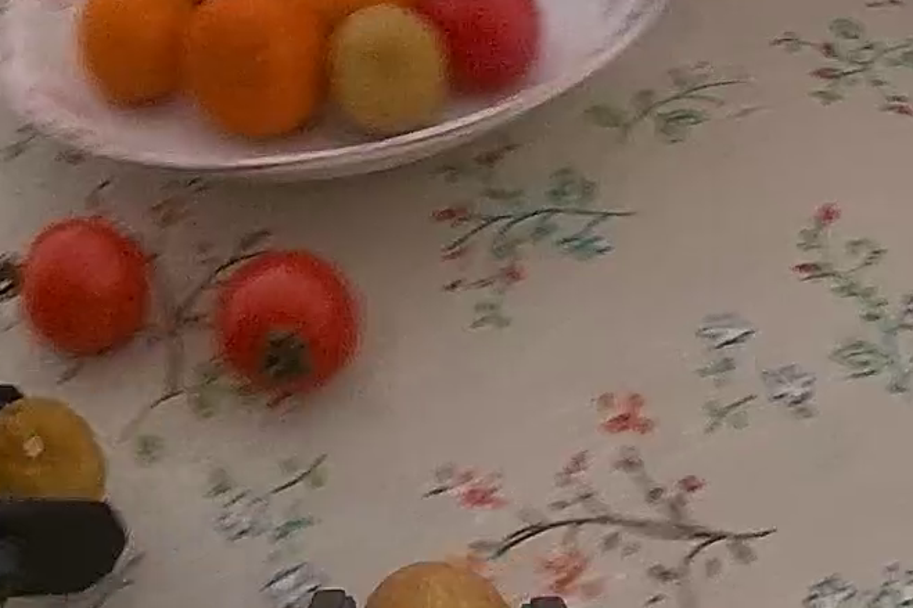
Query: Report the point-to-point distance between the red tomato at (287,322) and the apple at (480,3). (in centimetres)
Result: 9.2 centimeters
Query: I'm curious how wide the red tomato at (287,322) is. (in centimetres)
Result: 2.7 centimeters
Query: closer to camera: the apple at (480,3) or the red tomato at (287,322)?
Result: The red tomato
